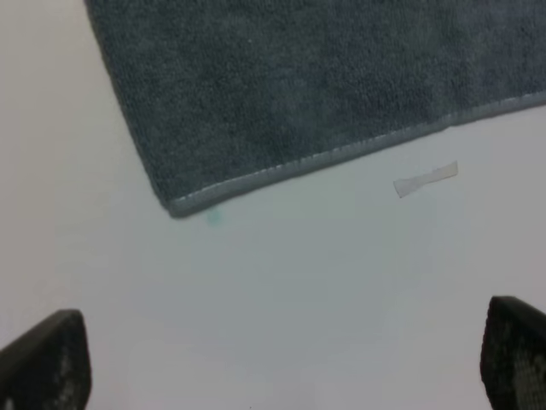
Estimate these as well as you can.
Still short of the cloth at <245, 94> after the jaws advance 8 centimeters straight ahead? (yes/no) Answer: yes
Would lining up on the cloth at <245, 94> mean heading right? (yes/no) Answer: no
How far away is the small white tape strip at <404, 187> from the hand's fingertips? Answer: around 193 millimeters
